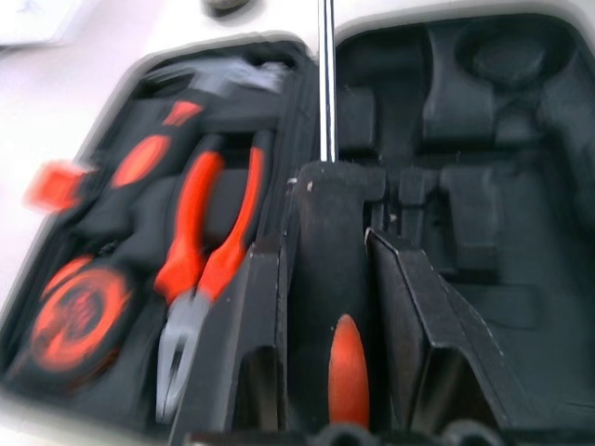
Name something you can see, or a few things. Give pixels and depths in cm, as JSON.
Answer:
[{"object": "black-and-orange screwdriver", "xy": [326, 279], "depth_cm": 8.5}]

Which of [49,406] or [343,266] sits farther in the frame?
[49,406]

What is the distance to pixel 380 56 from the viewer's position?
0.21 m

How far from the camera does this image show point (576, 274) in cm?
13.4

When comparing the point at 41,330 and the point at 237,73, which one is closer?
the point at 41,330

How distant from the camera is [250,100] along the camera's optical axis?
0.21 meters

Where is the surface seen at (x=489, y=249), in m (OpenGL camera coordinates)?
(0.074, -0.010, -0.139)

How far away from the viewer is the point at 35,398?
0.15 m

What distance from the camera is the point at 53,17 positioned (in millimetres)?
385

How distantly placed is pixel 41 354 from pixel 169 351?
0.06m

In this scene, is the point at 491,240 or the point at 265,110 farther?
the point at 265,110

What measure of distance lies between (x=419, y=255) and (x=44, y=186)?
217mm

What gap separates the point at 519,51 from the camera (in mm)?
181

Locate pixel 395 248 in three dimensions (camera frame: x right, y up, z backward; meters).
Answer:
(0.023, -0.006, -0.085)

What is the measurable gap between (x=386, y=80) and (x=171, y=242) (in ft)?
0.46

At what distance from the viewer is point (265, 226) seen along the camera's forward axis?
0.532ft

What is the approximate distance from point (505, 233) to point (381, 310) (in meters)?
0.10

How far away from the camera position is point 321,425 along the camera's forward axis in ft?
0.24
